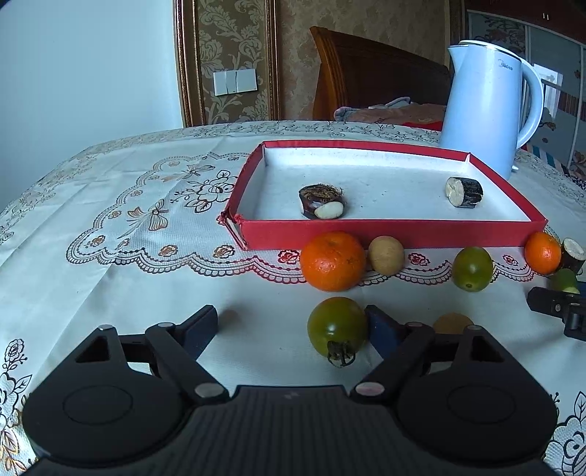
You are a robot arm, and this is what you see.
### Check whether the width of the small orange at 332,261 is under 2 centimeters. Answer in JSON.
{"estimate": false}

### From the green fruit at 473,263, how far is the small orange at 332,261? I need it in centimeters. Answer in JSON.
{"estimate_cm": 10.4}

